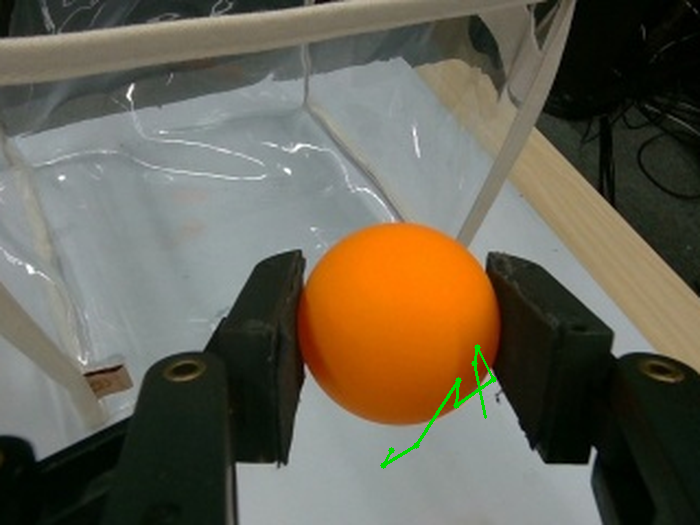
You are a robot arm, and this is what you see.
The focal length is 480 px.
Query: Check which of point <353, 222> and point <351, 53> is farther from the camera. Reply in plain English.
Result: Of point <353, 222> and point <351, 53>, the one sitting further away is point <351, 53>.
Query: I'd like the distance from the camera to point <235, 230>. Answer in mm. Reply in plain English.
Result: From where the picture was taken, point <235, 230> is about 343 mm away.
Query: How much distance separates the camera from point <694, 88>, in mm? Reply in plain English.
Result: From the look of it, point <694, 88> is 1575 mm from the camera.
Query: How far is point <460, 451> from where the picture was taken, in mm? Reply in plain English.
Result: The range from the camera to point <460, 451> is 281 mm.
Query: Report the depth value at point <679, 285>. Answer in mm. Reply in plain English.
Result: Along the camera's viewing axis, point <679, 285> is 398 mm out.
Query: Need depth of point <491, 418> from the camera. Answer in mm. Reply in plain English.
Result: Point <491, 418> appears at a camera distance of 295 mm.
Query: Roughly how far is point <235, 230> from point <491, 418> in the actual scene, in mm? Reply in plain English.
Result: The actual distance between point <235, 230> and point <491, 418> is close to 214 mm.
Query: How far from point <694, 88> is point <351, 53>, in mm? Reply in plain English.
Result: In the real scene, point <351, 53> and point <694, 88> are separated by 1654 mm, point to point.
